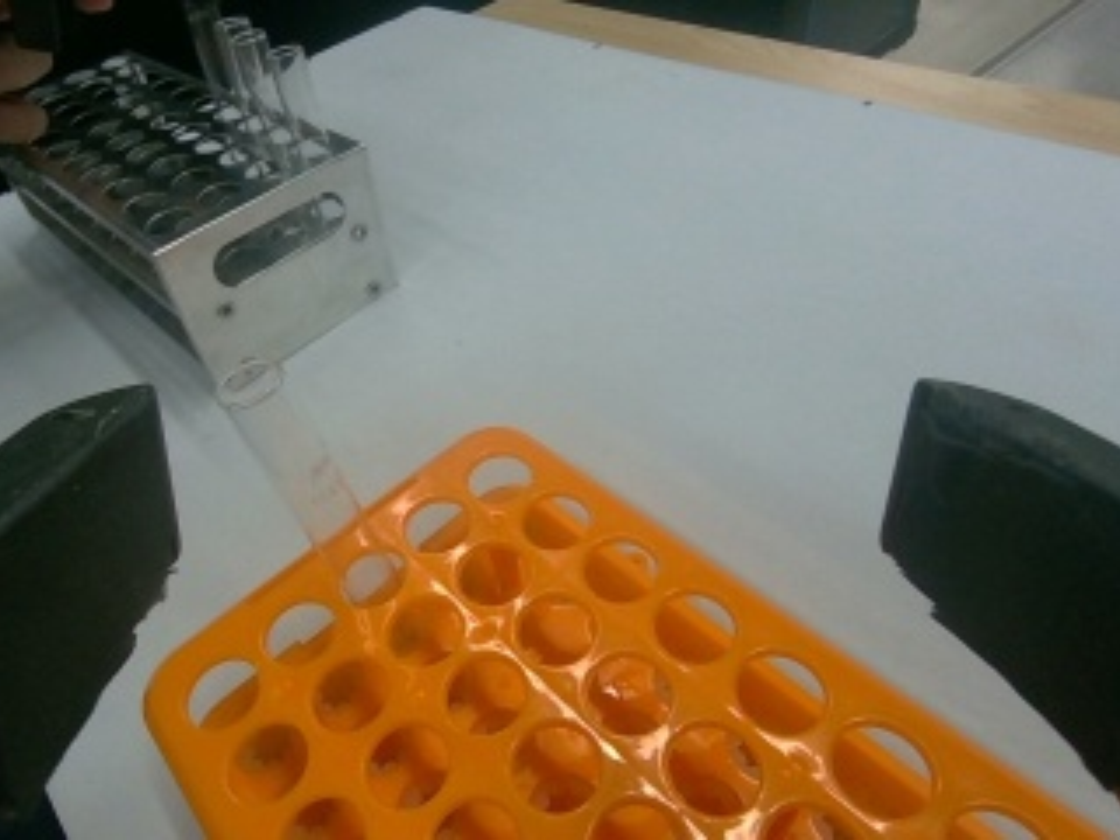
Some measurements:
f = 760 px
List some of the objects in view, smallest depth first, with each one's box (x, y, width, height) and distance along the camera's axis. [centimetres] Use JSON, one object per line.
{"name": "clear glass test tube", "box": [217, 360, 143, 190], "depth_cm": 15.3}
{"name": "orange plastic test tube rack", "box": [147, 430, 952, 410], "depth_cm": 17.7}
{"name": "clear glass test tube", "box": [270, 46, 59, 122], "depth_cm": 30.4}
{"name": "clear glass test tube", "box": [228, 28, 62, 144], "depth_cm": 30.9}
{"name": "metal test tube rack", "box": [0, 52, 396, 330], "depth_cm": 32.3}

